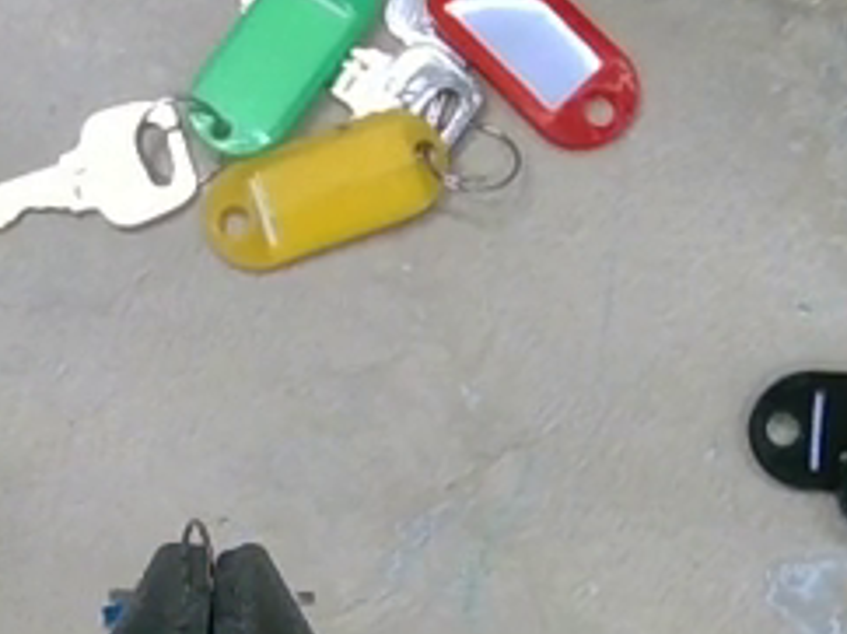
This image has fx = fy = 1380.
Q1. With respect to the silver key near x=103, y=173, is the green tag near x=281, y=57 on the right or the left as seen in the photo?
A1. right

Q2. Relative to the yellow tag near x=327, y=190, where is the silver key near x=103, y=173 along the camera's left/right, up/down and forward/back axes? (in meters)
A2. left 0.044, up 0.005, forward 0.011

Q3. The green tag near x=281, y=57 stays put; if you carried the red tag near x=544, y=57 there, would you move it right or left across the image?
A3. left

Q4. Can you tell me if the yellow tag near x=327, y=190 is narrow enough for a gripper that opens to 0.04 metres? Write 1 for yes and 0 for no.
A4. 1

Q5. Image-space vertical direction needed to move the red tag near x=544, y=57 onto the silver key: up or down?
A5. down

